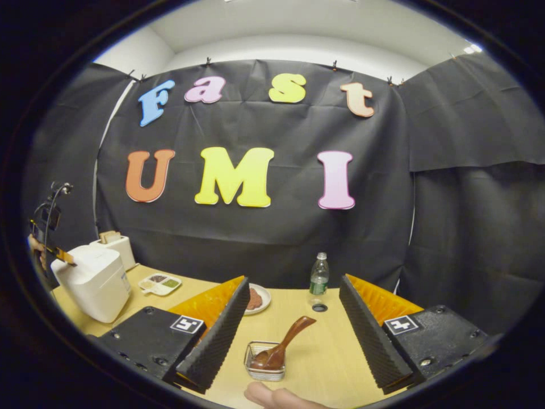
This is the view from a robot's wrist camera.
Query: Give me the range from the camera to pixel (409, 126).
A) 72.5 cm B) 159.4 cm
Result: A
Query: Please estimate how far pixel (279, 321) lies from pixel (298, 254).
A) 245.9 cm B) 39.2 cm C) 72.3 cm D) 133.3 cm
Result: B
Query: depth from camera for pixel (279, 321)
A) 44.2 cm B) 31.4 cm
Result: A
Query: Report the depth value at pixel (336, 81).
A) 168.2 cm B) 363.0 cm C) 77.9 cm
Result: C
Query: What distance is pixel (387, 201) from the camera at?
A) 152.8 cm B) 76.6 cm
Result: B
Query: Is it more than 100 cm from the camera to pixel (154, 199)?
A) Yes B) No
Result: B
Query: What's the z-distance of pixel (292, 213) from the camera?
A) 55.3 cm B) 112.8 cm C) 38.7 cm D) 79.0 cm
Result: D
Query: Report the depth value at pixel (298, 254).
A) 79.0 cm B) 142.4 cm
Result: A
